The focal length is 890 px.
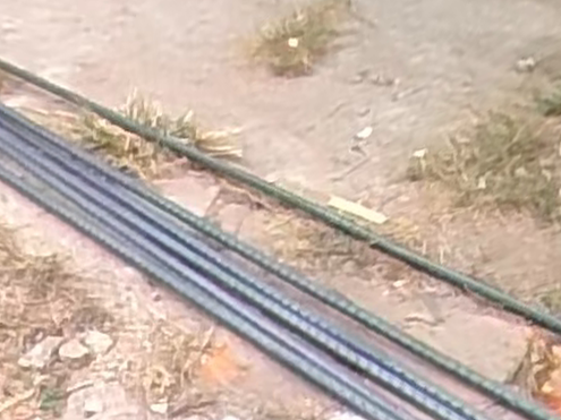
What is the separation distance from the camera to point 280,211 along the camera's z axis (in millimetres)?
845

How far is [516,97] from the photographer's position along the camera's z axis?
105.5 centimetres

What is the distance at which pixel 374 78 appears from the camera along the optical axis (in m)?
1.109

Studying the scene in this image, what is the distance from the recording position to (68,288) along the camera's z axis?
74.0 cm

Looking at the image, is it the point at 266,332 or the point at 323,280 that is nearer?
the point at 266,332

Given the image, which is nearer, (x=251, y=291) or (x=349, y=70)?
(x=251, y=291)

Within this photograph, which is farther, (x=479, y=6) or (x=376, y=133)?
(x=479, y=6)

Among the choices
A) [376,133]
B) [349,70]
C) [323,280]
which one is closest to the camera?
[323,280]

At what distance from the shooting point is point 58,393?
644mm

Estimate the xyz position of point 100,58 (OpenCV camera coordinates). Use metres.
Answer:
(-0.226, -0.190, 1.106)

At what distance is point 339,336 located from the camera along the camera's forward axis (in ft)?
2.249

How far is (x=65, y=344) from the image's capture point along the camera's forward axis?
2.233 feet

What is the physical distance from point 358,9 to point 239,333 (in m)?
0.720

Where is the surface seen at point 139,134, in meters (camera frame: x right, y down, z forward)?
(-0.147, -0.080, 0.926)

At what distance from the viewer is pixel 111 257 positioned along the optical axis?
2.547 ft

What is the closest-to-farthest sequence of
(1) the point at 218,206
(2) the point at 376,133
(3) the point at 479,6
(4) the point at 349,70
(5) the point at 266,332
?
(5) the point at 266,332 < (1) the point at 218,206 < (2) the point at 376,133 < (4) the point at 349,70 < (3) the point at 479,6

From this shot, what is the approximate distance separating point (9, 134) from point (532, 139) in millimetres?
548

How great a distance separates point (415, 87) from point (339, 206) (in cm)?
30.5

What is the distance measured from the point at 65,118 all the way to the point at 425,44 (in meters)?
0.495

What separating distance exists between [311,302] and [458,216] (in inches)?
7.81

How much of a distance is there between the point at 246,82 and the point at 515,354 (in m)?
0.538

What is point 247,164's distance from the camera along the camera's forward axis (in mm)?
916

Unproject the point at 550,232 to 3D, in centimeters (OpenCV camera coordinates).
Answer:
(24.2, 2.1, 81.9)
